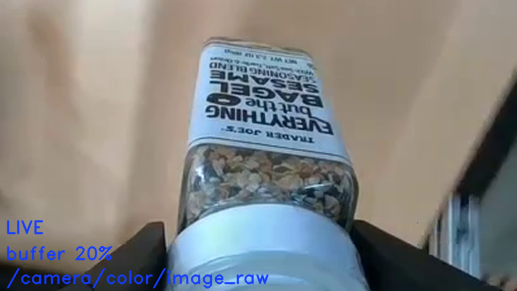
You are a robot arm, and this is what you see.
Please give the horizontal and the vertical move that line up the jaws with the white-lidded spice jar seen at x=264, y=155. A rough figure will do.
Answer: right: 1 mm, up: 26 mm
